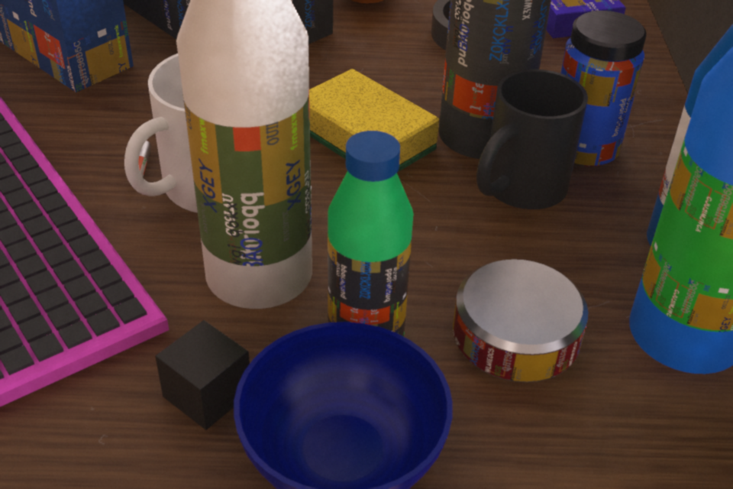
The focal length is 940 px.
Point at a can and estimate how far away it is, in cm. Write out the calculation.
Pixel: (519, 320)
Edges: (455, 304), (582, 336)
Size in pixels = √((582 − 455)² + (336 − 304)²) = 131 px
True size ≈ 8.2 cm
Depth = focal length × true size / size in pixels = 940 × 8.2 / 131 = 58.8 cm
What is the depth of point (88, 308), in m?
0.614
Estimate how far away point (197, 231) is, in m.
0.698
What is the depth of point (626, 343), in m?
0.626
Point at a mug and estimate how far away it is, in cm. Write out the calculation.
Pixel: (533, 139)
Edges: (516, 207), (546, 70)
Size in pixels = √((546 − 516)² + (207 − 70)²) = 140 px
True size ≈ 10.7 cm
Depth = focal length × true size / size in pixels = 940 × 10.7 / 140 = 71.8 cm
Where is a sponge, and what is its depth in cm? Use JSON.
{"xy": [369, 111], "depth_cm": 76.6}
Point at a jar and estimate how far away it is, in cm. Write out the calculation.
Pixel: (605, 79)
Edges: (576, 164), (615, 11)
Size in pixels = √((615 − 576)² + (164 − 11)²) = 158 px
True size ≈ 12.2 cm
Depth = focal length × true size / size in pixels = 940 × 12.2 / 158 = 72.6 cm
